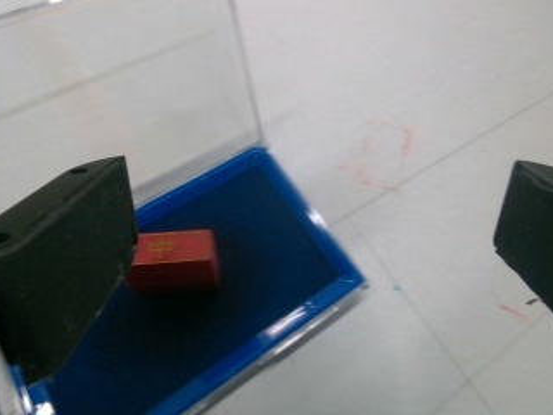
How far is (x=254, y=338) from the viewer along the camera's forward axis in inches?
5.90

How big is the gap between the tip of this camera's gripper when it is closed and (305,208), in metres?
0.067

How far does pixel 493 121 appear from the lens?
0.224 metres

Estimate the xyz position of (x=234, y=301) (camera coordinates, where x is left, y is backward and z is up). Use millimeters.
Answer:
(17, -156, -39)

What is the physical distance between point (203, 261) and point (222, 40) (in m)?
0.165

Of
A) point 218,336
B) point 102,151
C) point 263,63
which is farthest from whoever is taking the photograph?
point 263,63

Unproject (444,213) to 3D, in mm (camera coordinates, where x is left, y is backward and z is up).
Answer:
(-90, -196, -3)

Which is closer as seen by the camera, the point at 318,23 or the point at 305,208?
the point at 305,208

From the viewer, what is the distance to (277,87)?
0.224 m

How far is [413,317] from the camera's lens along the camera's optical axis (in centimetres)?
17.2

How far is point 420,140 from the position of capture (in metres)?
0.215

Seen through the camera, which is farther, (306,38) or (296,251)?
(306,38)

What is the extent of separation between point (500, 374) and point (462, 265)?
0.167 ft

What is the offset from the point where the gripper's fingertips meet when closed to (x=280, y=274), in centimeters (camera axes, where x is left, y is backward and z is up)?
(0.7, -5.4, -3.3)

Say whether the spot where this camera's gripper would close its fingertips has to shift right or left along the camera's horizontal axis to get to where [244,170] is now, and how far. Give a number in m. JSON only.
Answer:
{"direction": "left", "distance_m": 0.024}

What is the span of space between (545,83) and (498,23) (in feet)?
0.191

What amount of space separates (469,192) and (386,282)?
73 millimetres

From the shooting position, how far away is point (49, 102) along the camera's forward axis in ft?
0.686

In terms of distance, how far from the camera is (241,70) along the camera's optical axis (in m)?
0.228

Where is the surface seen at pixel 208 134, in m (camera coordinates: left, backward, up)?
(0.037, -0.208, 0.040)

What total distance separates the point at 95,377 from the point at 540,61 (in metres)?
0.316

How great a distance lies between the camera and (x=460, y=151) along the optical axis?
0.700 ft

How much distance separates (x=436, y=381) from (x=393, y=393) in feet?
0.067

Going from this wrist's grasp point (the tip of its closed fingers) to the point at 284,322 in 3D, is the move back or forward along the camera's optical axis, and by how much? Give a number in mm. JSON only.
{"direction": "forward", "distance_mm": 46}

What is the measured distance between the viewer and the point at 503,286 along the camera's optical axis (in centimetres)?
18.0

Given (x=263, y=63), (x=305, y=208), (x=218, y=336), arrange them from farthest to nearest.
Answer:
(x=263, y=63)
(x=305, y=208)
(x=218, y=336)

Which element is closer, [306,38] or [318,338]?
[318,338]
